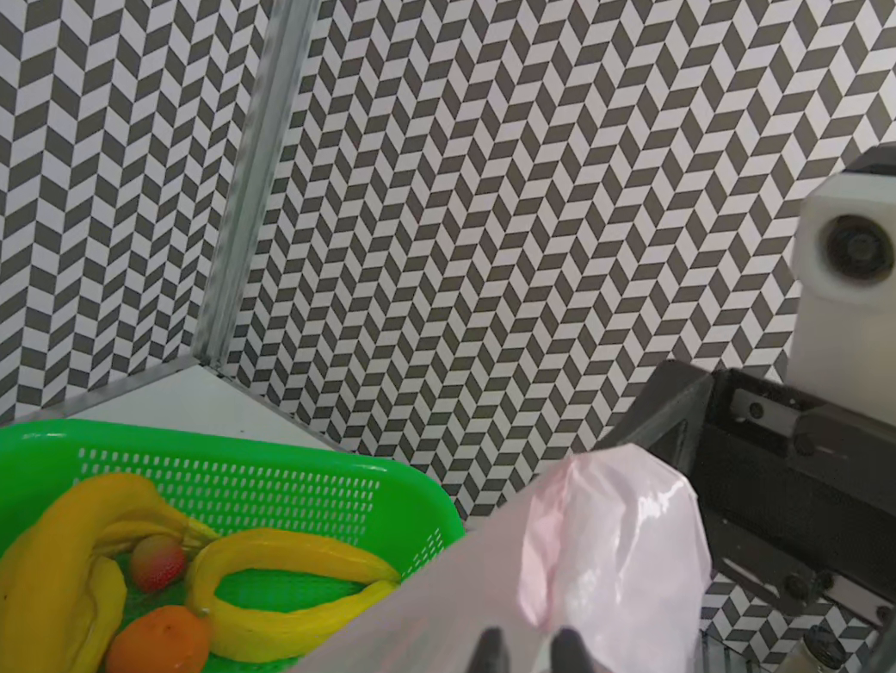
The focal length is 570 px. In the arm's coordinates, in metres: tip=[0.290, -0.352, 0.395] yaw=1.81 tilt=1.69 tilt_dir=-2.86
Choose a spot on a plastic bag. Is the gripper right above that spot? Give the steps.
Plastic bag: pixel (590, 553)
Where the gripper would land: (517, 664)
Error right in the image ~ 0.008 m
Error up in the image ~ 0.012 m
Image right, in the arm's axes = (cos(yaw), sin(yaw)) = (cos(1.81), sin(1.81)) = (-0.237, 0.972)
Image up, in the arm's axes = (-sin(yaw), cos(yaw)) = (-0.972, -0.237)
Move = error right * image right + error up * image up = 0.008 * (-0.237, 0.972) + 0.012 * (-0.972, -0.237) = (-0.014, 0.005) m
Goal = tip + move = (0.290, -0.352) + (-0.014, 0.005) = (0.276, -0.347) m
Length of the move = sqrt((-0.014)**2 + 0.005**2) = 0.015 m
Lined up (within 0.02 m)? 0.015 < 0.02, so yes
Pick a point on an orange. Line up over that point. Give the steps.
Orange: pixel (160, 651)
Where the gripper would land: (517, 664)
Error right in the image ~ -0.129 m
Error up in the image ~ 0.233 m
Image right, in the arm's axes = (cos(yaw), sin(yaw)) = (cos(1.81), sin(1.81)) = (-0.237, 0.972)
Image up, in the arm's axes = (-sin(yaw), cos(yaw)) = (-0.972, -0.237)
Move = error right * image right + error up * image up = -0.129 * (-0.237, 0.972) + 0.233 * (-0.972, -0.237) = (-0.196, -0.181) m
Goal = tip + move = (0.290, -0.352) + (-0.196, -0.181) = (0.094, -0.533) m
Length of the move = sqrt((-0.196)**2 + (-0.181)**2) = 0.267 m
Lined up already (within 0.02 m)? 0.267 >= 0.02, so no
